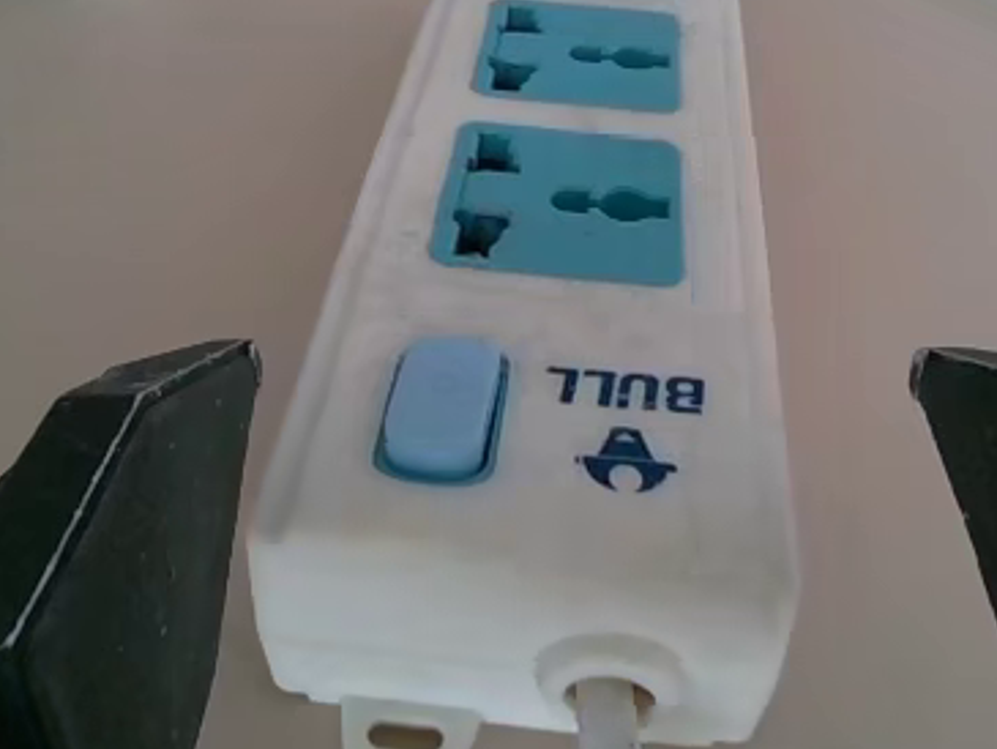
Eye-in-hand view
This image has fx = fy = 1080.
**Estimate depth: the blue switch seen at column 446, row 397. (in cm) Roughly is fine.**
12 cm from the camera.

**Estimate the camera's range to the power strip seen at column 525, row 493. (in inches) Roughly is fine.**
The depth is 4 in.

